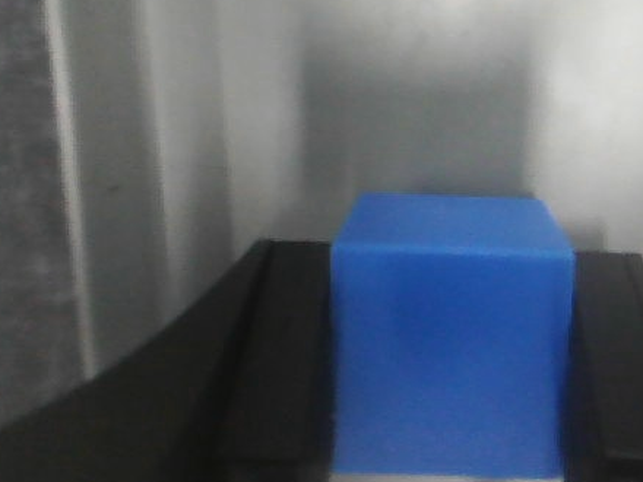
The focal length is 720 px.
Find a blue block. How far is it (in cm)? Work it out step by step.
Location: (453, 285)
Opposite edges: (334, 332), (567, 339)
Apparent span = √((567 − 334)² + (339 − 332)²) = 233 px
True span ≈ 3.2 cm
Distance = focal length × true span / apparent span = 720 × 3.2 / 233 = 9.9 cm
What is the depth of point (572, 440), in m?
0.092
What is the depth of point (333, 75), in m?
0.134
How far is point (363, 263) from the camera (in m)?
0.099
